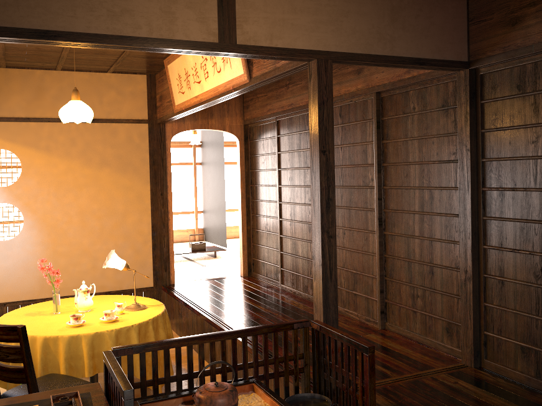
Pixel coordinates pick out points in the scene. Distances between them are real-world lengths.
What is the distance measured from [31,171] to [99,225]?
0.98 meters

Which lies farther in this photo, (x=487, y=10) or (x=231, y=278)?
(x=231, y=278)

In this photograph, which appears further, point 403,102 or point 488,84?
point 403,102

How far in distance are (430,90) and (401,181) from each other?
759mm

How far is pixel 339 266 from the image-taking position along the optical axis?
528 cm

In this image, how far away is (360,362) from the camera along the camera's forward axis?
2.75 metres

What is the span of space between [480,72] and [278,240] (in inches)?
136

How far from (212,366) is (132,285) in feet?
13.0

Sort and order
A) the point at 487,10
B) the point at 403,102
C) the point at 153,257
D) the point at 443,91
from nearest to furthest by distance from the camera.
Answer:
the point at 487,10 < the point at 443,91 < the point at 403,102 < the point at 153,257

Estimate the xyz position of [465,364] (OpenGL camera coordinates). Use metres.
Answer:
(1.33, -1.10, -3.84)

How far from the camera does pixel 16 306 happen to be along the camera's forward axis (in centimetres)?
609

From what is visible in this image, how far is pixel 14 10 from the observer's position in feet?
8.19

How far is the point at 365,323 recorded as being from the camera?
491 cm

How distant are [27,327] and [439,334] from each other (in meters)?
3.05

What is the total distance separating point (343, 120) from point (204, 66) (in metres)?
1.36

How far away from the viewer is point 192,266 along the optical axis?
8.24 meters

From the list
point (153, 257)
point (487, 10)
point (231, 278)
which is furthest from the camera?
point (231, 278)

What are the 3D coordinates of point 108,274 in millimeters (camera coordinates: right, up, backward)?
(-1934, -846, -6514)

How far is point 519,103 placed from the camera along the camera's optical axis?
11.2 ft

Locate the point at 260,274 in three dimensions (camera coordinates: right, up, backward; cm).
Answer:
(-14, -92, -707)

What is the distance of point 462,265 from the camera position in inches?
150

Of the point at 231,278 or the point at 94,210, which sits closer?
the point at 94,210

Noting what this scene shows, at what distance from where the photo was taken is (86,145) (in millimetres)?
6348
